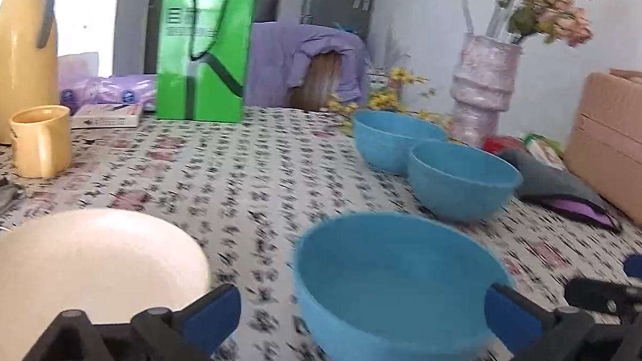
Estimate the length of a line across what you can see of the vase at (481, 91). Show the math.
Real size ≈ 12.6 cm
Edge pixels: (451, 83), (510, 100)
Size in the image = sqrt((510 - 451)^2 + (100 - 83)^2) = 61 px
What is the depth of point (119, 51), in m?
2.412
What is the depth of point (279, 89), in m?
1.297
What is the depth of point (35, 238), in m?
0.239
